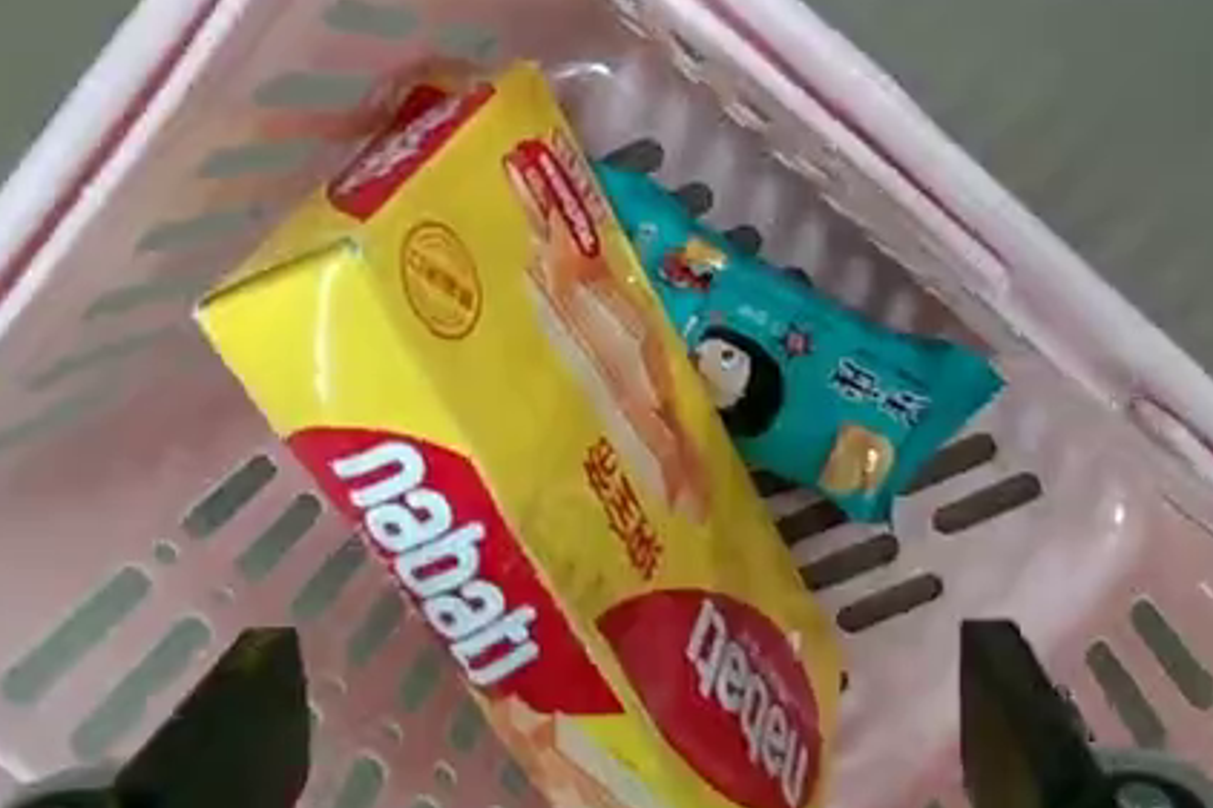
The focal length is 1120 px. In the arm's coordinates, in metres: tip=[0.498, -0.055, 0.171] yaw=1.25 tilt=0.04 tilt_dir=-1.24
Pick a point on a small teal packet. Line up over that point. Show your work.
Small teal packet: at (786, 363)
Going straight down, the gripper lands at: (681, 401)
Gap right in the image ≈ 0.026 m
Gap up in the image ≈ 0.005 m
Image right, in the arm's axes = (cos(yaw), sin(yaw)) = (cos(1.25), sin(1.25)) = (0.315, 0.949)
Image up, in the arm's axes = (-sin(yaw), cos(yaw)) = (-0.949, 0.315)
Move = gap right * image right + gap up * image up = 0.026 * (0.315, 0.949) + 0.005 * (-0.949, 0.315) = (0.003, 0.026) m
New position = tip + move = (0.498, -0.055) + (0.003, 0.026) = (0.501, -0.029) m
Length of the move = sqrt(0.003^2 + 0.026^2) = 0.026 m
Lined up before moving (within 0.02 m)? 0.026 >= 0.02, so no
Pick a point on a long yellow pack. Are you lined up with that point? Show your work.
Long yellow pack: at (570, 524)
Going straight down, the gripper lands at: (681, 401)
Gap right in the image ≈ -0.020 m
Gap up in the image ≈ -0.010 m
Image right, in the arm's axes = (cos(yaw), sin(yaw)) = (cos(1.25), sin(1.25)) = (0.315, 0.949)
Image up, in the arm's axes = (-sin(yaw), cos(yaw)) = (-0.949, 0.315)
Move = gap right * image right + gap up * image up = -0.020 * (0.315, 0.949) + (-0.010) * (-0.949, 0.315) = (0.003, -0.022) m
New position = tip + move = (0.498, -0.055) + (0.003, -0.022) = (0.501, -0.077) m
Length of the move = sqrt(0.003^2 + (-0.022)^2) = 0.022 m
Lined up (within 0.02 m)? 0.022 >= 0.02, so no
